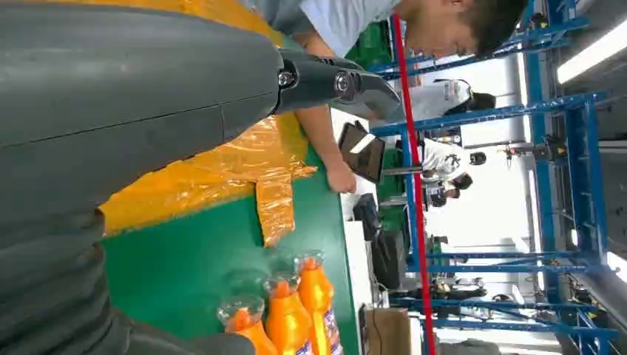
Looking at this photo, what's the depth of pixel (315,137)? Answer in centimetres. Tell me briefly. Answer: 71.3cm, roughly.
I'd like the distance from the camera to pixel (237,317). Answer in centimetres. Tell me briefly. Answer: Maybe 41.5cm.
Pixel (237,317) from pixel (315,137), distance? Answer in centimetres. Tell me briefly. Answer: They're about 41.7cm apart.
